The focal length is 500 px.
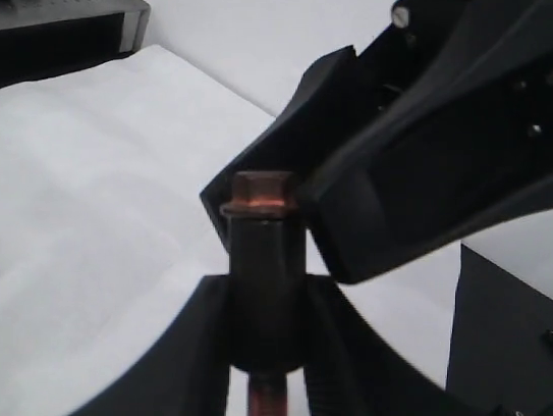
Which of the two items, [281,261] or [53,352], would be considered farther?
[53,352]

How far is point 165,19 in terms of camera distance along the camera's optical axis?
809 mm

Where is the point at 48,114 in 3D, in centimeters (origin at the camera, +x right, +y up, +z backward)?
(-26.6, 10.9, -57.7)

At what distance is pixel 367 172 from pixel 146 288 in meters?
0.38

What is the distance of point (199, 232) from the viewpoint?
536mm

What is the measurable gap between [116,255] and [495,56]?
1.362 ft

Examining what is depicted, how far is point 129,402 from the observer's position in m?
0.07

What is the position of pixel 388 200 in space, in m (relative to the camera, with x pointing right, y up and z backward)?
(0.027, 0.002, -0.121)

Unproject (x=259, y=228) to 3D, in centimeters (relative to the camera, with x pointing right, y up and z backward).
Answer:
(-0.4, -0.4, -10.8)

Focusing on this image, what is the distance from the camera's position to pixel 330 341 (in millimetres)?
88

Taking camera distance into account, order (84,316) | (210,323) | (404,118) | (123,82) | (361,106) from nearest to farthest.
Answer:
(210,323), (404,118), (361,106), (84,316), (123,82)

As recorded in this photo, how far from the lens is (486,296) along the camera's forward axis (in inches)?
26.86

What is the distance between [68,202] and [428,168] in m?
0.44

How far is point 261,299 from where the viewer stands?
108 mm

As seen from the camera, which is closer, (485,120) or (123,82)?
(485,120)

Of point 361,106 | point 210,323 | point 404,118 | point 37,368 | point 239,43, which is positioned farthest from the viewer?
point 239,43

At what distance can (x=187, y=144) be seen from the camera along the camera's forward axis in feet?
2.13

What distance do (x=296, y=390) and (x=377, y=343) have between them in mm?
379

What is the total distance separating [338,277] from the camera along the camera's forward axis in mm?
122

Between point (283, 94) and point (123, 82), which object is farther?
point (283, 94)

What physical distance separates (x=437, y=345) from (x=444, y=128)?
0.49 meters

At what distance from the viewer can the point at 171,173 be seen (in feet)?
1.94

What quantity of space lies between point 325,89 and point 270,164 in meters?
0.03
